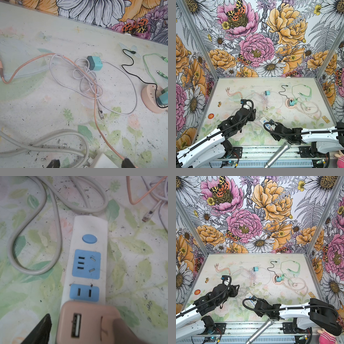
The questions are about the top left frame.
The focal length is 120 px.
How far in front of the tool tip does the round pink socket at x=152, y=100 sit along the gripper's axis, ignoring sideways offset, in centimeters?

28.1 centimeters in the pointing direction.

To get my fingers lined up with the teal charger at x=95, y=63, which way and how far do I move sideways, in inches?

About 0.7 inches to the right, I think.

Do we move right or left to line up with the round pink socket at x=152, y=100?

Confirmed: right.

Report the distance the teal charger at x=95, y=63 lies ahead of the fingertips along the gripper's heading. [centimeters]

Still 32.6 centimeters.

